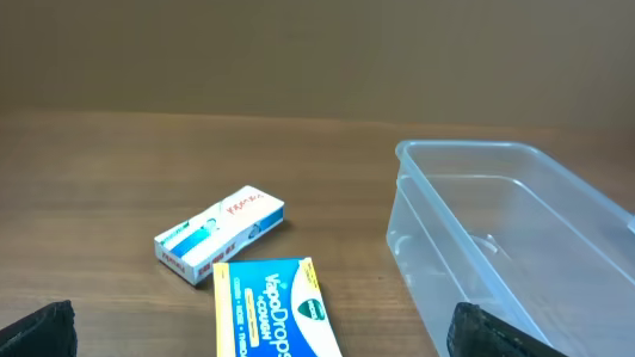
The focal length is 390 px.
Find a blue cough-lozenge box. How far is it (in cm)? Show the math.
Location: (278, 352)
Edges: (218, 331), (330, 328)
Size in pixels = √((330 − 218)² + (331 − 328)²) = 112 px
True size ≈ 7.4 cm
Depth = focal length × true size ÷ size in pixels = 390 × 7.4 ÷ 112 = 25.8 cm
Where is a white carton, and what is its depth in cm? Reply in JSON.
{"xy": [198, 244], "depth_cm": 32.3}
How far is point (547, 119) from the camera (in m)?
0.628
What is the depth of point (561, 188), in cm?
30.5
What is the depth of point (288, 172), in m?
0.480
